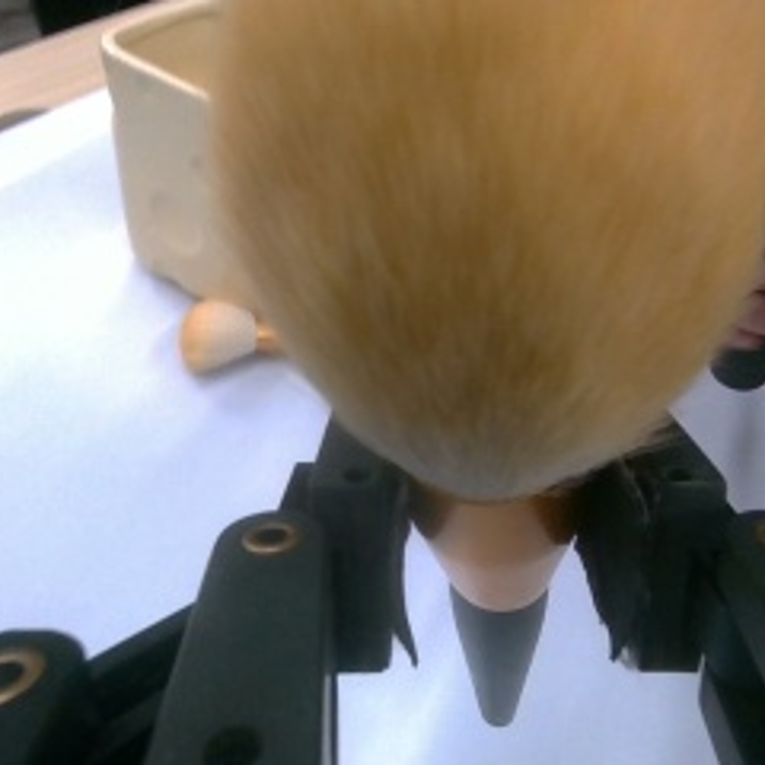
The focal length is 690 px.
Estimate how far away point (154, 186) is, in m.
0.28
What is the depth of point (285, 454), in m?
0.28
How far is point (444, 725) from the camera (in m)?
0.23
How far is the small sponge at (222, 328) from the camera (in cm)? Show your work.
Physical span ≈ 2.7 cm
Opposite edges: (214, 300), (233, 361)
Span in the image = √((233 - 214)² + (361 - 300)²) = 64 px
Depth = focal length × physical span / span in the image = 690 × 2.7 / 64 = 29.1 cm
